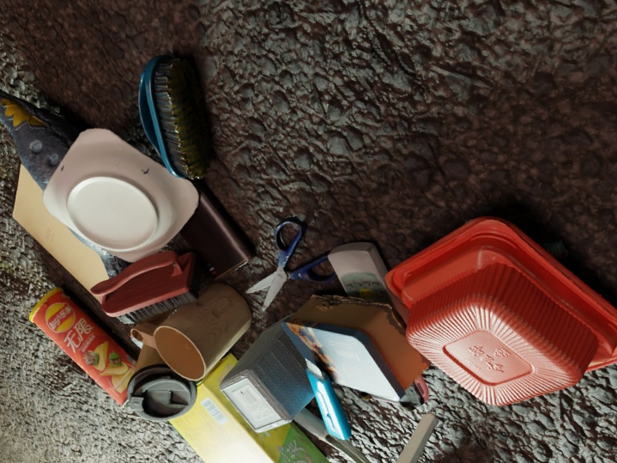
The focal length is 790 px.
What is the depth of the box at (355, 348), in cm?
82.6
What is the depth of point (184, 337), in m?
0.971
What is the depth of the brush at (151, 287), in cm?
100.0
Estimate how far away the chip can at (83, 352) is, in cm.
127.3
